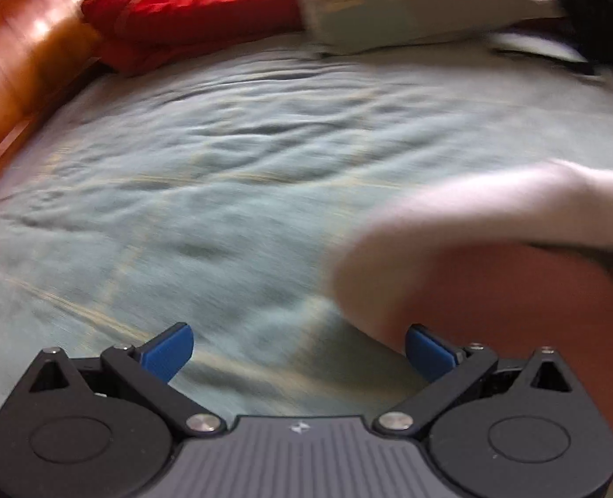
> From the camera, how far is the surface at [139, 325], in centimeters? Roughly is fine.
19 centimeters
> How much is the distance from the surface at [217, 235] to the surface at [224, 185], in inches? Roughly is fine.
2 inches
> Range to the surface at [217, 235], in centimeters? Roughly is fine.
23 centimeters
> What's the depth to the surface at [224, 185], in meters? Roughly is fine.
0.27 meters
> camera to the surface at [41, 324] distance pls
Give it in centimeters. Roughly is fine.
20 centimeters
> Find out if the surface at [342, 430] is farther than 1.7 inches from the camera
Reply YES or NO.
YES
